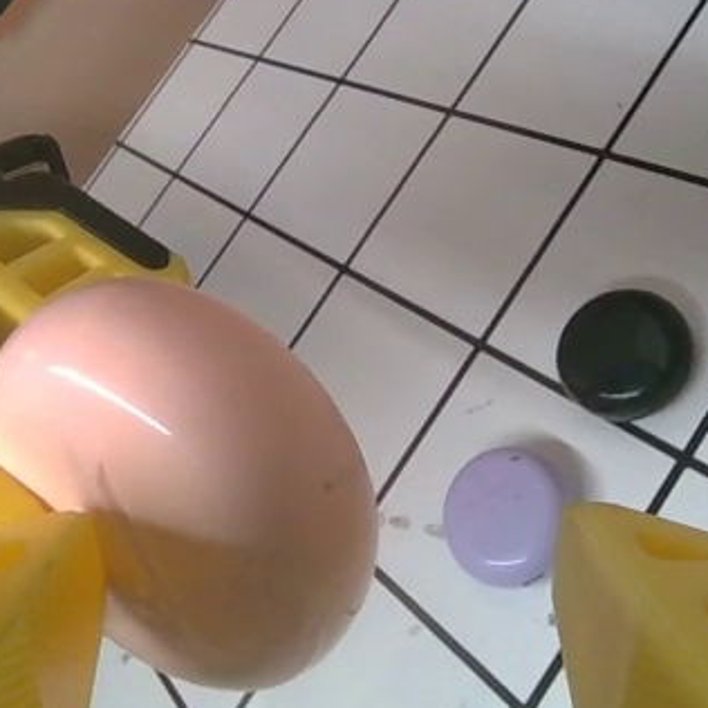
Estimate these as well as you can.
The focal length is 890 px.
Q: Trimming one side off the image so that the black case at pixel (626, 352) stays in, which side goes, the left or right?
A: left
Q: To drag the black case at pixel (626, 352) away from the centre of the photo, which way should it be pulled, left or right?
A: right
